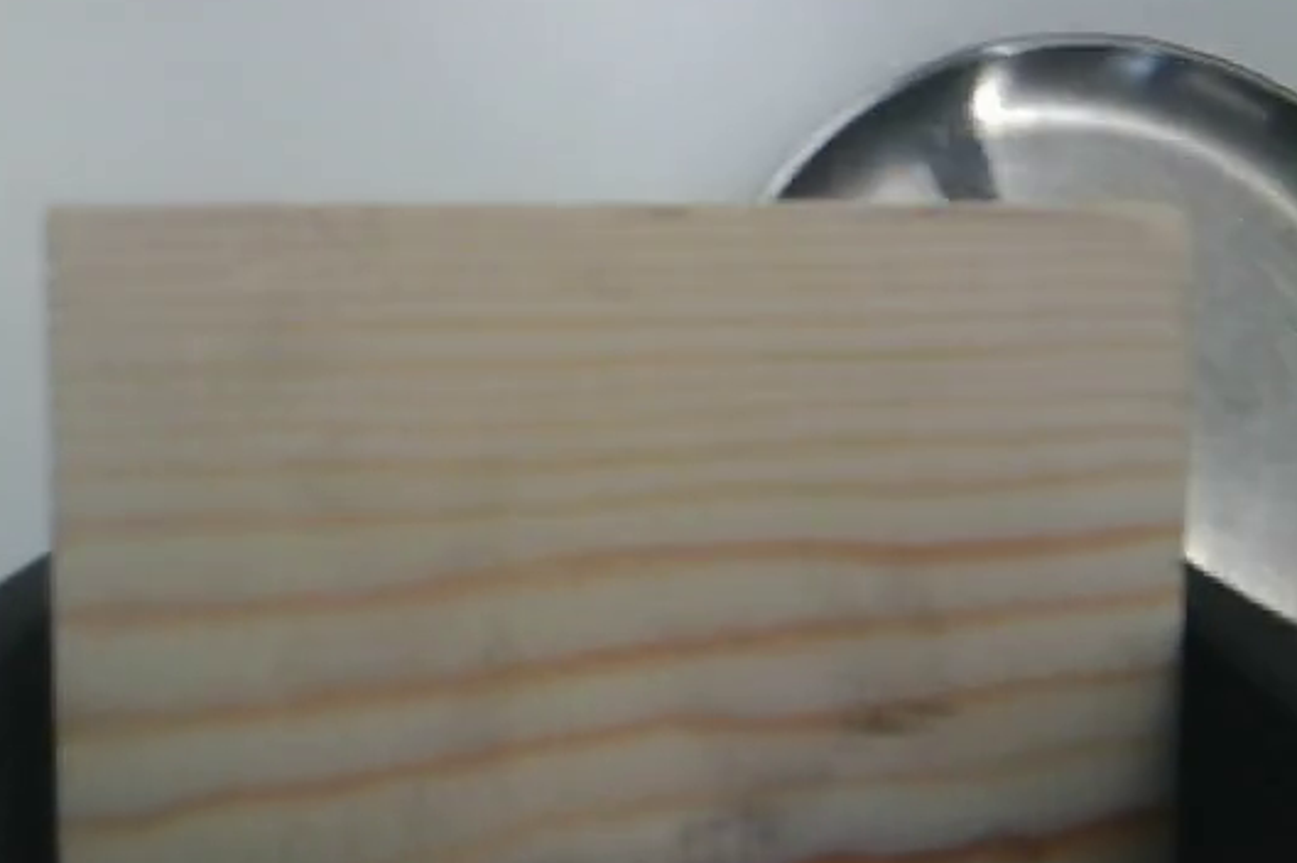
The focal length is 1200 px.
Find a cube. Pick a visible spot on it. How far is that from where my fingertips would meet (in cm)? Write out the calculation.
Where the fingertips would meet: at (608, 642), depth ≈ 12.0 cm
Cube: at (621, 572), depth ≈ 7.9 cm
Ahead = object depth − fingertip depth = 7.9 − 12.0 = -4.1 cm
Right of the fingertips ≈ 0.0 cm
Down from the fingertips ≈ -1.5 cm
Total distance = √(ahead² + right² + down²) = √((-4.1)² + 0.0² + (-1.5)²) = 4.4 cm
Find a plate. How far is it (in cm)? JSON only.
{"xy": [1258, 302], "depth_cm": 38.7}
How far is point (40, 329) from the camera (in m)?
0.34
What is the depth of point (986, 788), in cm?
8.3
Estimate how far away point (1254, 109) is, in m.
0.39
